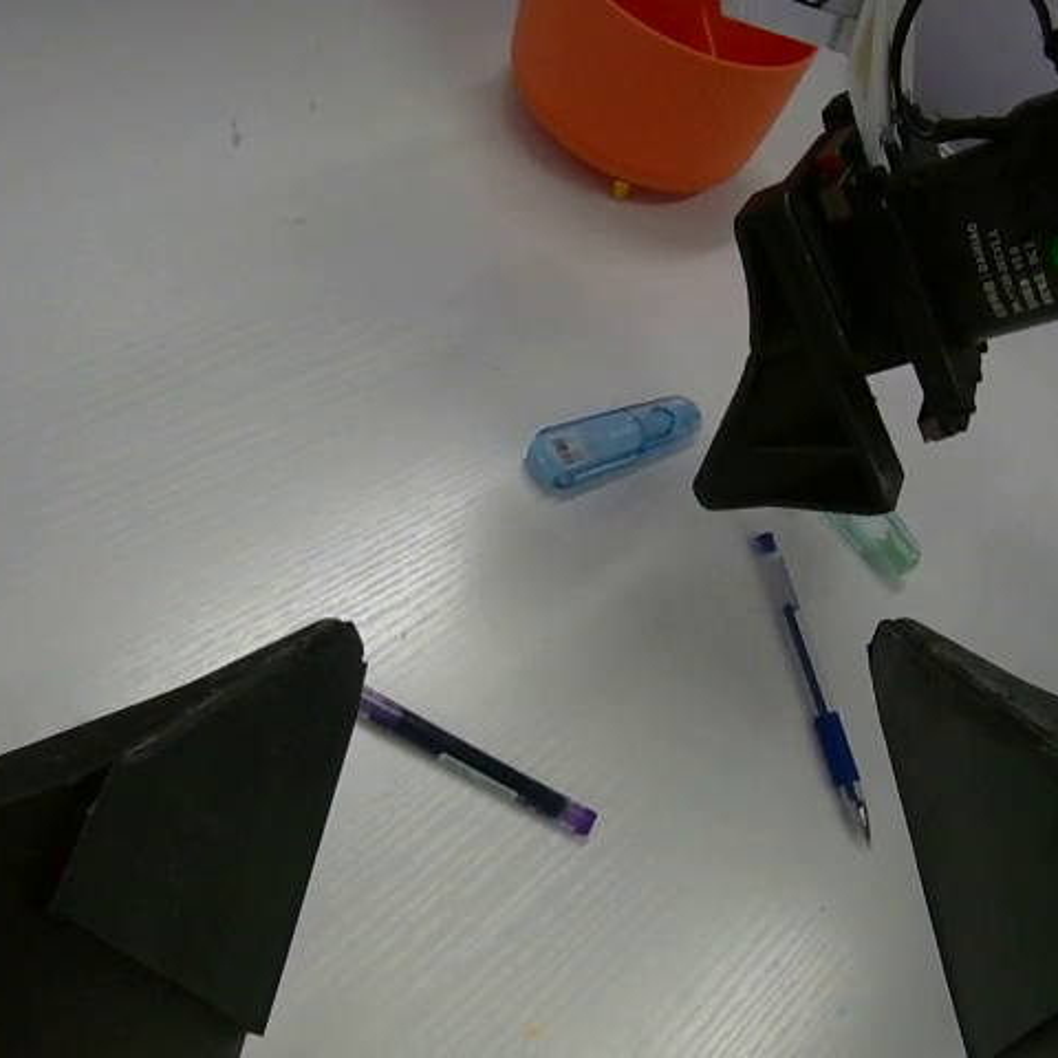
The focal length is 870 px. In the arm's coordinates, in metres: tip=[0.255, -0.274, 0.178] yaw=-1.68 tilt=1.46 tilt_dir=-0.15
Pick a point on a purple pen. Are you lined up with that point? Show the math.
Purple pen: at (380, 710)
Where the gripper would land if lowered straight down: (447, 844)
Offset right in the image ≈ -0.029 m
Offset up in the image ≈ 0.040 m
Image right, in the arm's axes = (cos(yaw), sin(yaw)) = (cos(-1.68), sin(-1.68)) = (-0.109, -0.994)
Image up, in the arm's axes = (-sin(yaw), cos(yaw)) = (0.994, -0.109)
Move = offset right × image right + offset up × image up = -0.029 × (-0.109, -0.994) + 0.040 × (0.994, -0.109) = (0.043, 0.024) m
New position = tip + move = (0.255, -0.274) + (0.043, 0.024) = (0.298, -0.250) m
Distance to move = √(0.043² + 0.024²) = 0.049 m
Lined up (within 0.02 m)? 0.049 ≥ 0.02, so no
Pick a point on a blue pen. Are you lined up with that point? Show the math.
Blue pen: at (829, 726)
Where the gripper would land if lowered straight down: (447, 844)
Offset right in the image ≈ 0.147 m
Offset up in the image ≈ 0.057 m
Image right, in the arm's axes = (cos(yaw), sin(yaw)) = (cos(-1.68), sin(-1.68)) = (-0.109, -0.994)
Image up, in the arm's axes = (-sin(yaw), cos(yaw)) = (0.994, -0.109)
Move = offset right × image right + offset up × image up = 0.147 × (-0.109, -0.994) + 0.057 × (0.994, -0.109) = (0.041, -0.152) m
New position = tip + move = (0.255, -0.274) + (0.041, -0.152) = (0.296, -0.426) m
Distance to move = √(0.041² + (-0.152)²) = 0.157 m
Lined up (within 0.02 m)? 0.157 ≥ 0.02, so no
